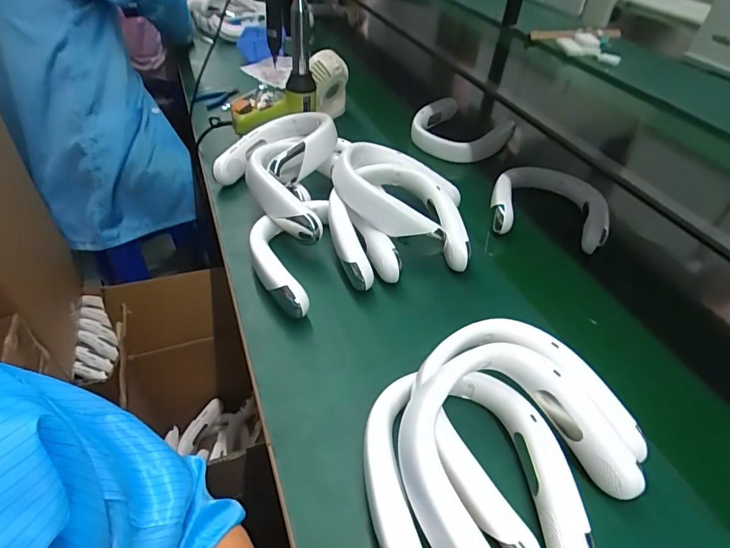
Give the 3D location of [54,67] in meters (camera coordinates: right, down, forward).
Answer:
(-0.702, -0.466, 0.970)

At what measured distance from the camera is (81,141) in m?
1.020

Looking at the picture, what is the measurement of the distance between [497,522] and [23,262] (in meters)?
1.214

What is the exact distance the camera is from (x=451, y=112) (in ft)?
3.530

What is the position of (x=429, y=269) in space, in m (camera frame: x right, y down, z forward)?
(0.099, -0.006, 0.656)

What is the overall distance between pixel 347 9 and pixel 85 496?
1723 millimetres

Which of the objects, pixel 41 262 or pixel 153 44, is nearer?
pixel 41 262

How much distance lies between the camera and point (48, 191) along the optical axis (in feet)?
3.455

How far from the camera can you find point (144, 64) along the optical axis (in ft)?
6.623

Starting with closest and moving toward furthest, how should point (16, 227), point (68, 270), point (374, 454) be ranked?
point (374, 454), point (16, 227), point (68, 270)

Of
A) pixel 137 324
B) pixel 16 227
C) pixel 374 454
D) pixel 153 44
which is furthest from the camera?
pixel 153 44

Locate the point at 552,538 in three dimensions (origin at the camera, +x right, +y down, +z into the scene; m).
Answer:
(0.162, 0.228, 0.369)

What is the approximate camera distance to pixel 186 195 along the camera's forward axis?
114.8 centimetres

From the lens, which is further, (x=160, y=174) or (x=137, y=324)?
(x=160, y=174)

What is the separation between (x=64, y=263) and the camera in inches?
44.33

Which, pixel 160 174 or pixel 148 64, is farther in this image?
pixel 148 64

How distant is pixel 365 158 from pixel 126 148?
2.423ft

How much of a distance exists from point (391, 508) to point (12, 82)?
1.270 m

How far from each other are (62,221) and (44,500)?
1132mm

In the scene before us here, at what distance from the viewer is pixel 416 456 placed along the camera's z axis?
35.8cm

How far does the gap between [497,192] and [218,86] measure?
78.7 centimetres

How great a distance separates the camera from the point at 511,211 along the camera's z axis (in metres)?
0.738

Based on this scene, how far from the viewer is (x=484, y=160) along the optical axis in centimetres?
93.6
